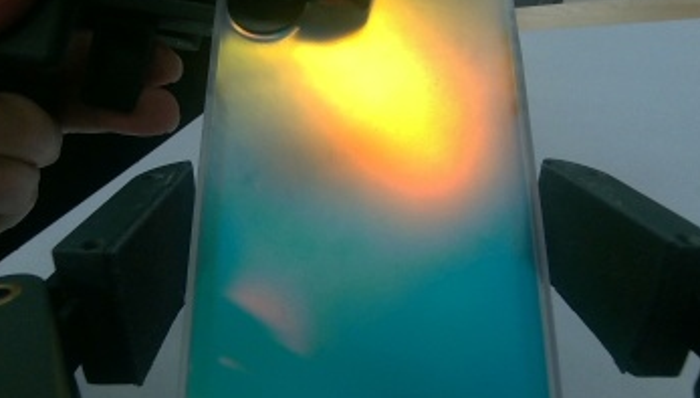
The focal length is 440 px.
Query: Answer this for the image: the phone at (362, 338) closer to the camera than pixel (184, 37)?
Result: yes
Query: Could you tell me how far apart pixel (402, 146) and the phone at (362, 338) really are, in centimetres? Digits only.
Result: 4
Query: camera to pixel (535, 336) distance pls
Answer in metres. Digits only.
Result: 0.08
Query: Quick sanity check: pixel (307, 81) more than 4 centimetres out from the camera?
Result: yes
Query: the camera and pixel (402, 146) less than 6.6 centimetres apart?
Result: no
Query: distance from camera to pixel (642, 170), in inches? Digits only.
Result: 8
